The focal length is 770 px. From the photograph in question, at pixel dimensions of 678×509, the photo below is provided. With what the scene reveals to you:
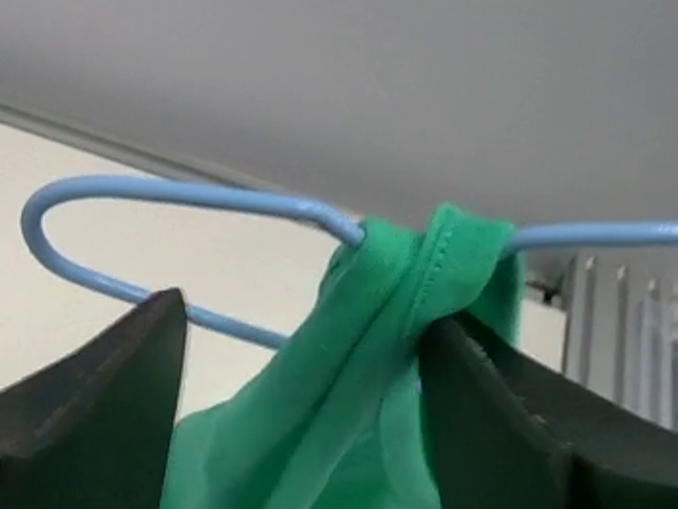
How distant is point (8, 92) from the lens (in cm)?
72.8

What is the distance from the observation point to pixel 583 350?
654mm

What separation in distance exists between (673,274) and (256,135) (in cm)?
39.5

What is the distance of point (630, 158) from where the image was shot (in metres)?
0.599

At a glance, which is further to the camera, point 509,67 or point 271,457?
point 509,67

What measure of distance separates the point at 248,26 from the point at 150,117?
6.50 inches

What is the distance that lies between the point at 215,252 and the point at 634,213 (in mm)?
352

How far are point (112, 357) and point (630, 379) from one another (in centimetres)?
61.2

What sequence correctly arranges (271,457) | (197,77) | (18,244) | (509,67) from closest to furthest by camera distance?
(271,457) < (509,67) < (18,244) < (197,77)

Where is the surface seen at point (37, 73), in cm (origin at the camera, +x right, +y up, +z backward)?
(-28.2, 17.0, -69.6)

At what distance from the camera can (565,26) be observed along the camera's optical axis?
0.518 metres

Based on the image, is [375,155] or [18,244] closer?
[18,244]

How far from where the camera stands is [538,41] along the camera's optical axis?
534 mm

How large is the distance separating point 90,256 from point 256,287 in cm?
13.6

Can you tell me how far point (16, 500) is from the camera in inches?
2.52

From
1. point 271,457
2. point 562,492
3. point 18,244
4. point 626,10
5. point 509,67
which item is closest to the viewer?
point 562,492

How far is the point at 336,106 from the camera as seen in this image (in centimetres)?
63.4

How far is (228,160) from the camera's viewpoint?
28.59 inches

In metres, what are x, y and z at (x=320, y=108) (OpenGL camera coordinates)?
(-0.016, 0.123, -0.640)

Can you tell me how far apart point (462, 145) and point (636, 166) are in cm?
13.5

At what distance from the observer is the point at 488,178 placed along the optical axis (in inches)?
25.90

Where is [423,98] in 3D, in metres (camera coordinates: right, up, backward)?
(0.067, 0.124, -0.604)

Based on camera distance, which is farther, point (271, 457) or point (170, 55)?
point (170, 55)
